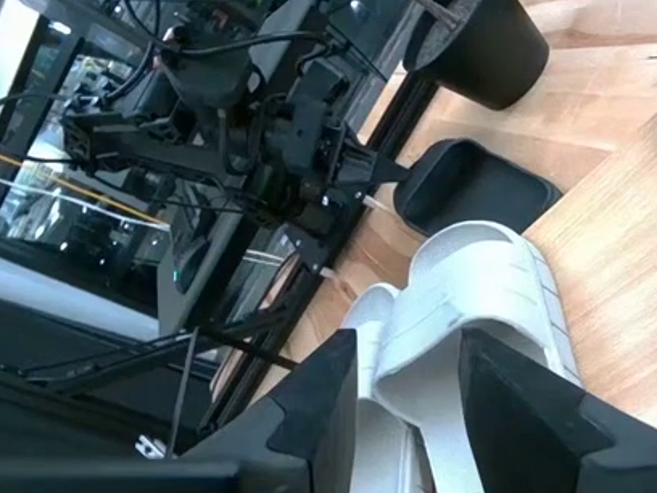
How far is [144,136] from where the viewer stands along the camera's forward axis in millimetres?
551

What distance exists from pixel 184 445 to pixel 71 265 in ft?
10.543

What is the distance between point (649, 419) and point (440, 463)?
0.342 ft

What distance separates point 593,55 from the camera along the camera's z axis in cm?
42.9

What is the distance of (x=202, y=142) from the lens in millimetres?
554

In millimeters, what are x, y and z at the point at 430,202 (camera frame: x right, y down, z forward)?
(104, -45, 526)

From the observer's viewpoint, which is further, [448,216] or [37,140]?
[37,140]

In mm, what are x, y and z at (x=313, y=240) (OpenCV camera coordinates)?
(-19, -7, 723)

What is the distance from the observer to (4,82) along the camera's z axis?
126.40 inches

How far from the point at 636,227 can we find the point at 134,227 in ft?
12.038

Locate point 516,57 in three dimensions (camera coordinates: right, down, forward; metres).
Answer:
(0.171, -0.172, 0.467)

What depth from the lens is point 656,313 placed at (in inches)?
9.01

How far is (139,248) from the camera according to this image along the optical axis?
365.6 centimetres

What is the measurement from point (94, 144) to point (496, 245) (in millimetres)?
440

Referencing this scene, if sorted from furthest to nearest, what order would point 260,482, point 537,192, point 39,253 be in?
point 39,253 → point 537,192 → point 260,482

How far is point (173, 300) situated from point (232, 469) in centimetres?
119.9

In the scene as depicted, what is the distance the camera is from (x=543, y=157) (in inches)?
16.77

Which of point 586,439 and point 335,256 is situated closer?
point 586,439

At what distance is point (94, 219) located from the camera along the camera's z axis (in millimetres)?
3542

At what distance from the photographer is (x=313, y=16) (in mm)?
1010

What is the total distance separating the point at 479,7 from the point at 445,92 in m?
0.213

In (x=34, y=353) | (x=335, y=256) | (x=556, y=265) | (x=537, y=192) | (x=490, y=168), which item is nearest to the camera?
(x=556, y=265)
